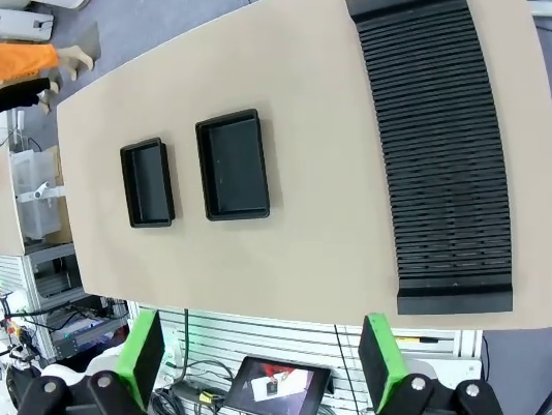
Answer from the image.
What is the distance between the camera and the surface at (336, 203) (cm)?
60.4

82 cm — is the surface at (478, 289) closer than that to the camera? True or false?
True

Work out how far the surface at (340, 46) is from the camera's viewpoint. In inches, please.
21.9

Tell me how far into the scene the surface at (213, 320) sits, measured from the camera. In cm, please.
97.1

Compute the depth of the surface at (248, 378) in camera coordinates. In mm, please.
860

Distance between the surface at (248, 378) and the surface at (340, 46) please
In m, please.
0.774

